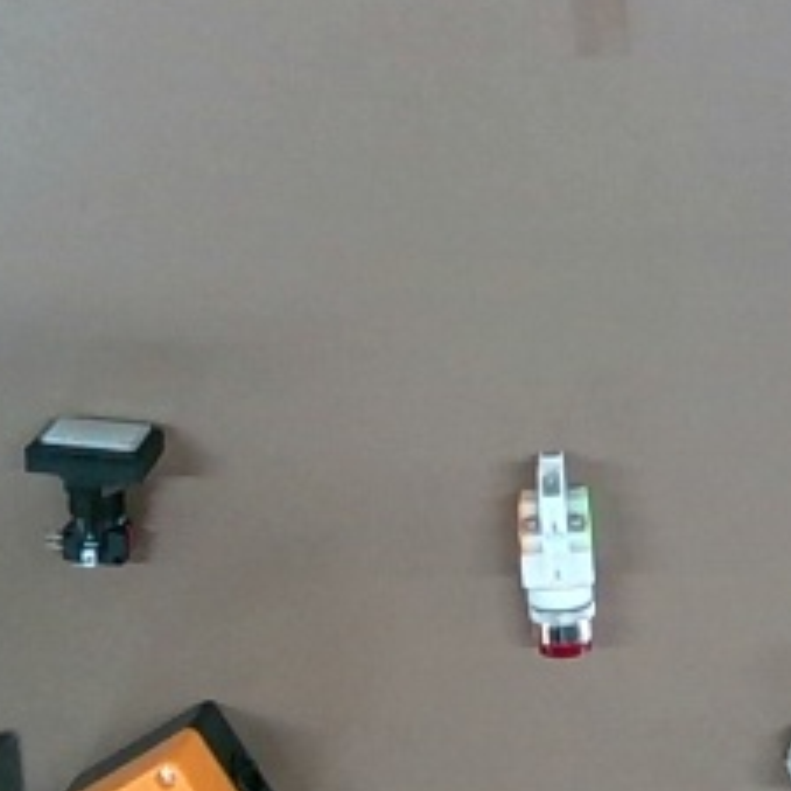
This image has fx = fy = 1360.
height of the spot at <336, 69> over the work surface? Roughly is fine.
Relative to the work surface, the height of the spot at <336, 69> is 0 mm.

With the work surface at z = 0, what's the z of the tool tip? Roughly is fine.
The tool tip's height over the work surface is 421 mm.

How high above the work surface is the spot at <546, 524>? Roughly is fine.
Measured up from the work surface, the spot at <546, 524> is at 29 mm.

